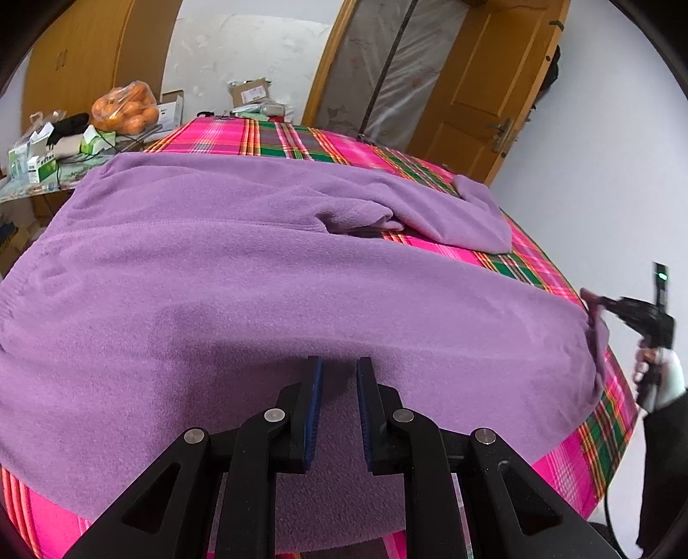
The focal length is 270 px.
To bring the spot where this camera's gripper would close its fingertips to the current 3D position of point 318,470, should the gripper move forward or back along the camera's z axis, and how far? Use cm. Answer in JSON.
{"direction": "back", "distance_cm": 3.6}

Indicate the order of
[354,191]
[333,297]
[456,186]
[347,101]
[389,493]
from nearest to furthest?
[389,493]
[333,297]
[354,191]
[456,186]
[347,101]

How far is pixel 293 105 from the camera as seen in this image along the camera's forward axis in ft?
4.063

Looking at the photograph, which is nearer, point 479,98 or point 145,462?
point 145,462

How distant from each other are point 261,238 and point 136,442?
130 millimetres

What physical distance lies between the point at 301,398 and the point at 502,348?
6.85 inches

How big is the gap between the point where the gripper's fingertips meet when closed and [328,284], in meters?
0.053

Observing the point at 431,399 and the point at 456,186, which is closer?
the point at 431,399

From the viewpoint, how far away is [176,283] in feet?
0.410

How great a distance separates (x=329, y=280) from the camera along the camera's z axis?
0.163 metres

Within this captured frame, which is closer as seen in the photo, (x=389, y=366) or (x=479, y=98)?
(x=389, y=366)

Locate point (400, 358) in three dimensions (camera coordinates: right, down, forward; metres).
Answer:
(0.033, 0.036, 0.145)

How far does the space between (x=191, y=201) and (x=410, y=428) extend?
0.186m

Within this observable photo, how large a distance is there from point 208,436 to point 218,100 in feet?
5.581

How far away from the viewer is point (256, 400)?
10.4 cm

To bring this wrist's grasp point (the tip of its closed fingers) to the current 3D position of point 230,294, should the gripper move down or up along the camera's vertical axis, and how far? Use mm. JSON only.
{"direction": "up", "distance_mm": 36}

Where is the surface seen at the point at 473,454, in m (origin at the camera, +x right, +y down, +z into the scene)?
(0.038, 0.046, 0.060)

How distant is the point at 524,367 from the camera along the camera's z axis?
0.577 feet

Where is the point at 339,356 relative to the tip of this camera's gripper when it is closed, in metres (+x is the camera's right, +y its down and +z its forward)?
(-0.001, -0.004, 0.001)

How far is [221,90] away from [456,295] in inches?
65.09

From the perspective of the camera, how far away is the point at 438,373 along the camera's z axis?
14.8cm

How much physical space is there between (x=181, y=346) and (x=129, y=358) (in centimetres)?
2.8

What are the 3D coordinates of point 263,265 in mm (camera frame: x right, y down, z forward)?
(-47, -18, 152)

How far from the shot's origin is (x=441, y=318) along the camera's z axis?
181 millimetres

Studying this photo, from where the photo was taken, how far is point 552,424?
146mm

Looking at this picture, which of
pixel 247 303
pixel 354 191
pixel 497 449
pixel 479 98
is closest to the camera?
pixel 497 449

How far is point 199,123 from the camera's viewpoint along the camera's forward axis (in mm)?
385
